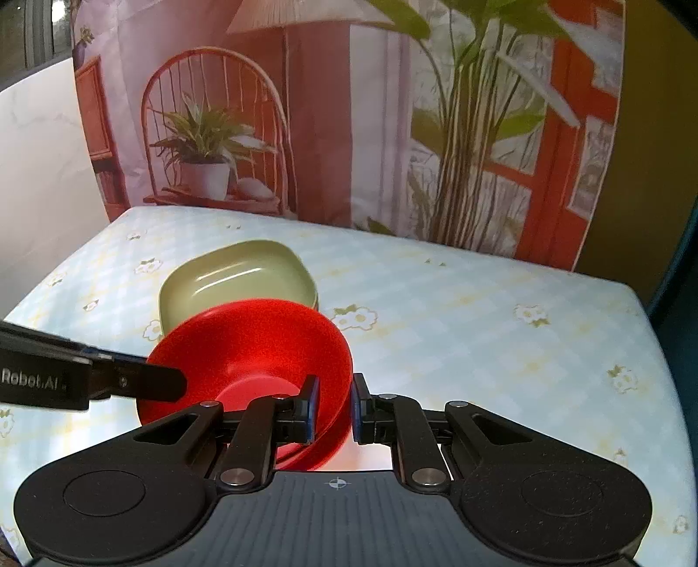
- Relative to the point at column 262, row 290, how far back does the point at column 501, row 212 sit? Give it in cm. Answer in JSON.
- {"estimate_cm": 8.1}
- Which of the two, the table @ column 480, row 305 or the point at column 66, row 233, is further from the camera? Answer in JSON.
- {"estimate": "point at column 66, row 233"}
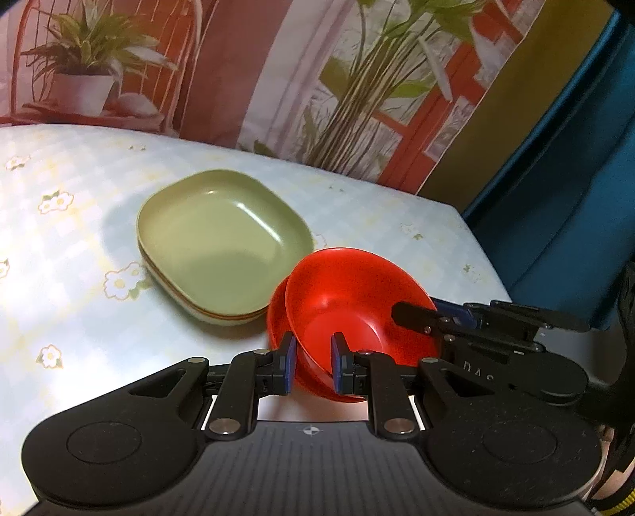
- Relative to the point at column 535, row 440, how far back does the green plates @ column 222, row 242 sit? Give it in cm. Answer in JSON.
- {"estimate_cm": 24.4}
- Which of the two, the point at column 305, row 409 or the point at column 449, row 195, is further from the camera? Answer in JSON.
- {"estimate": "point at column 449, row 195"}
